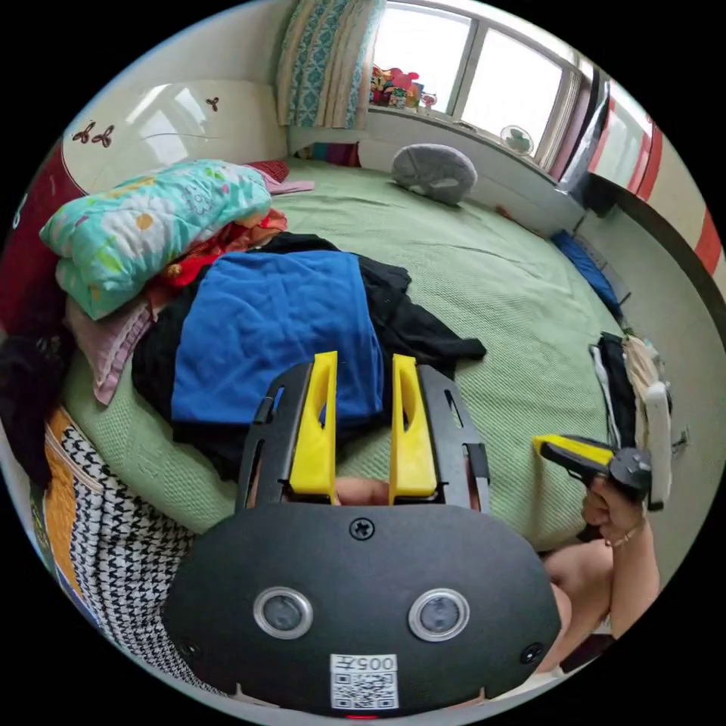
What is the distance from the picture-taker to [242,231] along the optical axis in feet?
1.355

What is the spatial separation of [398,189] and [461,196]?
1.202ft

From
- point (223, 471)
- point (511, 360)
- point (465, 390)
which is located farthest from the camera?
point (511, 360)

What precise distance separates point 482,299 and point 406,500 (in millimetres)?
508

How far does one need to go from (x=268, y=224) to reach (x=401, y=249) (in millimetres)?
400

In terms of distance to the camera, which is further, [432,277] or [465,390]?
[432,277]

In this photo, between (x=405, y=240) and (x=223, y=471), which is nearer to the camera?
(x=223, y=471)

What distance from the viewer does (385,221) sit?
1.982 feet

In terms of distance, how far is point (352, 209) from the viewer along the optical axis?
2.081 ft

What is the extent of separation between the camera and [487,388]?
326 mm

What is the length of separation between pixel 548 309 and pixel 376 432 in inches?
26.07

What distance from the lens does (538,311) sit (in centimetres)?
48.3

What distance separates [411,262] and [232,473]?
533 millimetres

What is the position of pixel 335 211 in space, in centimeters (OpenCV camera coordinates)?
(-11.0, -53.4, 61.2)

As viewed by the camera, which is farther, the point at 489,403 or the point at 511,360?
the point at 511,360

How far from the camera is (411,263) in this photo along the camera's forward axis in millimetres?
467

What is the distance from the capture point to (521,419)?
1.014ft

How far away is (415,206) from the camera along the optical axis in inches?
30.87

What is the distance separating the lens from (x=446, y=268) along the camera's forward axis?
0.488 meters

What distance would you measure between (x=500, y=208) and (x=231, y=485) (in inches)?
80.50

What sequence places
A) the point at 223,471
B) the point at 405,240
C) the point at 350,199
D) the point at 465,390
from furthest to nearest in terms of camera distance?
1. the point at 350,199
2. the point at 405,240
3. the point at 465,390
4. the point at 223,471

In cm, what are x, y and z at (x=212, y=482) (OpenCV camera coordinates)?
(-20.2, 15.2, 20.8)

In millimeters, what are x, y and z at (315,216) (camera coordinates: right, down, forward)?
(-167, -486, 577)
